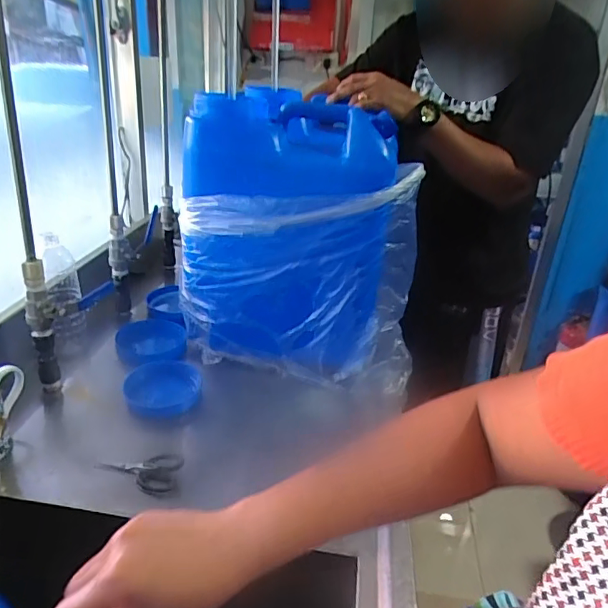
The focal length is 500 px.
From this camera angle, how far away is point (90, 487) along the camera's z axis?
0.598 m

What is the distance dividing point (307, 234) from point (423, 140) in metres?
0.365

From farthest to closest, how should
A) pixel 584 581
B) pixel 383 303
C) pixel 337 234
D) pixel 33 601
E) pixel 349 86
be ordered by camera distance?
pixel 349 86 > pixel 383 303 > pixel 337 234 > pixel 33 601 > pixel 584 581

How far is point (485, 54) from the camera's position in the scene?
1.060 metres

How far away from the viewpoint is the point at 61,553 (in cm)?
56.4

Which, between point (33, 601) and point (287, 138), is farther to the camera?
point (287, 138)

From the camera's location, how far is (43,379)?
75.1 cm

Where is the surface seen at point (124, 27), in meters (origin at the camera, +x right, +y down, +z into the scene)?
(-0.393, -0.607, 1.103)

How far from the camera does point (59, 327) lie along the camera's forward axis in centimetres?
81.1

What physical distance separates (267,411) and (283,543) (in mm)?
422

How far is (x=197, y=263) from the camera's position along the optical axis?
0.796m

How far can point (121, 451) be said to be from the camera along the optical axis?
31.83 inches

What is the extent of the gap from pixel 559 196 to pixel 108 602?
214.6 cm

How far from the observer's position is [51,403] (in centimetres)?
76.3

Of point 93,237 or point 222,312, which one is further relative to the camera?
point 93,237

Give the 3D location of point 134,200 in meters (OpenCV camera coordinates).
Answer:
(-0.424, -0.259, 1.259)

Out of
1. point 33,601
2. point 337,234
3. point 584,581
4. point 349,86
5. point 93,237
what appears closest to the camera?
point 584,581

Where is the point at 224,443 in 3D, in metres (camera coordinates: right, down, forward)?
(-0.110, 0.193, 0.695)

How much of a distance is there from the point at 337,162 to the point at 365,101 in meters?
0.311

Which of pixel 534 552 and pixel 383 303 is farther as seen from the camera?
pixel 534 552

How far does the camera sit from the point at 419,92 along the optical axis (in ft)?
3.744

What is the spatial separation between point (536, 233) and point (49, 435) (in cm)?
195.3

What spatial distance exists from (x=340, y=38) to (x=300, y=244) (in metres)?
1.392
